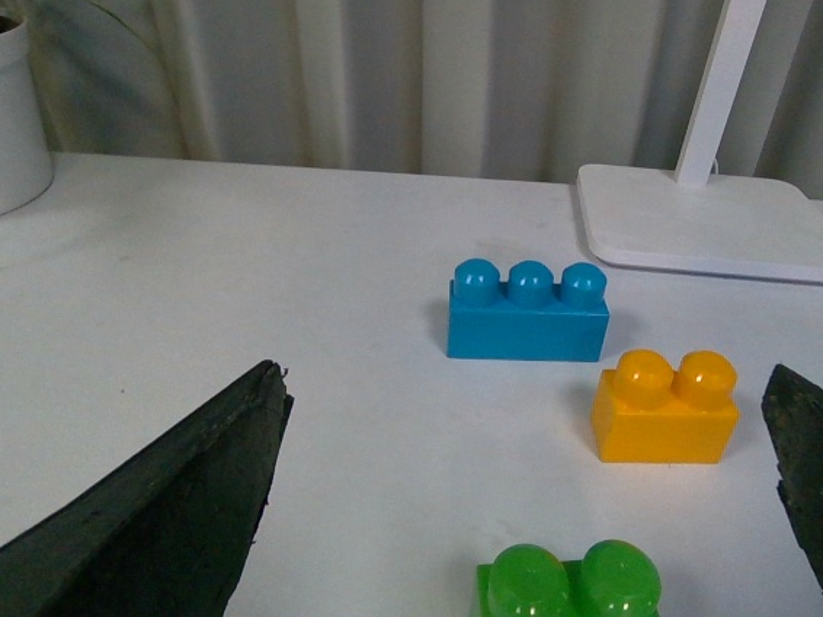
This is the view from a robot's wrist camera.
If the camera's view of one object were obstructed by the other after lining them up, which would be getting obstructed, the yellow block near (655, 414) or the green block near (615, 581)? the yellow block
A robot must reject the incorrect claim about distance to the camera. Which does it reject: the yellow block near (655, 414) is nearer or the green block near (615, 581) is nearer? the yellow block is nearer
